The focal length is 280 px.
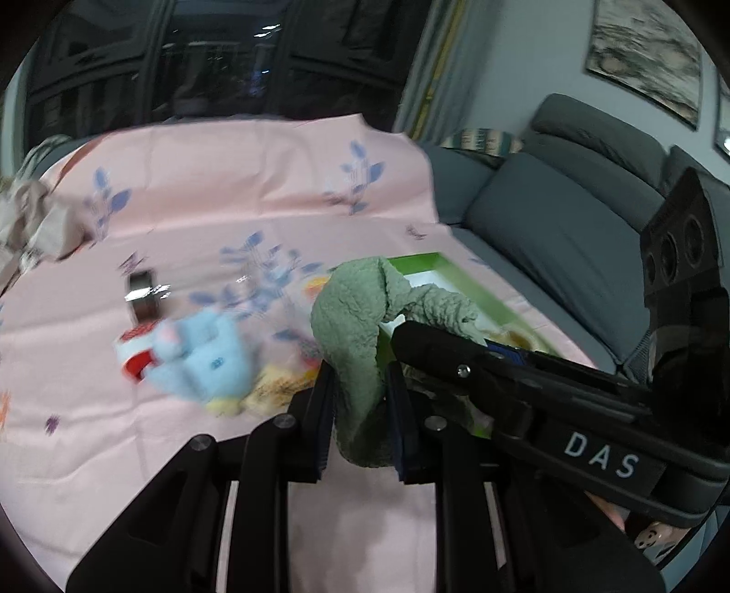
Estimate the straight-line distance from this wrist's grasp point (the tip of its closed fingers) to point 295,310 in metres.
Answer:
0.248

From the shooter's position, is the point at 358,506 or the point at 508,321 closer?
the point at 358,506

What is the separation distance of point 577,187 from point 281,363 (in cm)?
94.9

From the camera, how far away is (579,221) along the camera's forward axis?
0.616m

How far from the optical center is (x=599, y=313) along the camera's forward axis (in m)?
0.544

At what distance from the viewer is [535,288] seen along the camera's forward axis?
0.665m

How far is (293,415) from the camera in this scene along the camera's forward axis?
84 mm

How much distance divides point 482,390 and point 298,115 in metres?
1.370

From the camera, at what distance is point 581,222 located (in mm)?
612

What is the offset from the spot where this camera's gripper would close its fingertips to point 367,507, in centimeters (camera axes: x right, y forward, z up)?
(0.1, 5.6, -14.0)

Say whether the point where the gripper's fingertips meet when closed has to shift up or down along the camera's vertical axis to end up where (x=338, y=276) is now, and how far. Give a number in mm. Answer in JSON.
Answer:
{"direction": "up", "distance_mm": 45}

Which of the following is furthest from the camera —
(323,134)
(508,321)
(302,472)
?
(323,134)

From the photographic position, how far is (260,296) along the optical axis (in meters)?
0.364

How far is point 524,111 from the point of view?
967 millimetres

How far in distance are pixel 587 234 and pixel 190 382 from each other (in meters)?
0.907

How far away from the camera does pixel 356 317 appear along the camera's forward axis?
0.116 m

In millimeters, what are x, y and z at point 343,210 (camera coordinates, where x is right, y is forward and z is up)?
(-55, 648, 212)

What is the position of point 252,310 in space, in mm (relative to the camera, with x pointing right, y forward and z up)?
(-146, 339, -15)

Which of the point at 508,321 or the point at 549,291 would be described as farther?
the point at 549,291

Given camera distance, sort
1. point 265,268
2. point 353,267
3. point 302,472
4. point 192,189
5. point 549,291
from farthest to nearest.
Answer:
point 549,291
point 192,189
point 265,268
point 353,267
point 302,472

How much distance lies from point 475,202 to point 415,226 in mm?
323

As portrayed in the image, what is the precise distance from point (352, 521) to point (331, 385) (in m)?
0.166

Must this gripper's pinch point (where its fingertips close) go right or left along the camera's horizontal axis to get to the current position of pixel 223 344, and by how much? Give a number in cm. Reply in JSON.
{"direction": "left", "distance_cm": 11.8}

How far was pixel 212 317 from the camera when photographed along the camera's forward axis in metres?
0.219

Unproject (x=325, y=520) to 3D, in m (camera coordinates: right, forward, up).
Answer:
(-0.033, 0.171, -0.177)

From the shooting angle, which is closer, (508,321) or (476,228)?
(508,321)

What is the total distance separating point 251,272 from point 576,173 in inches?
39.06
